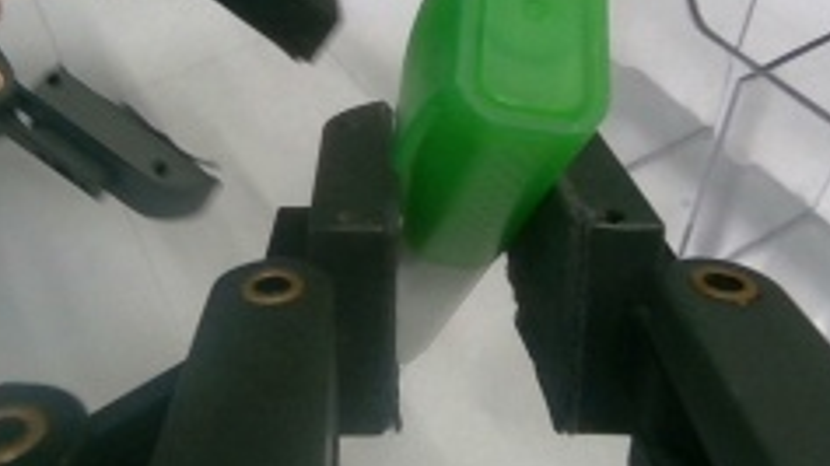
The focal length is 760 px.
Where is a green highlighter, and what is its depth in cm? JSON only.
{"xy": [506, 85], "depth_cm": 7.0}
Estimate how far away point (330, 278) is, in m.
0.075
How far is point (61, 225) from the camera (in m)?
0.246
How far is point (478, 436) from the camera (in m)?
0.186
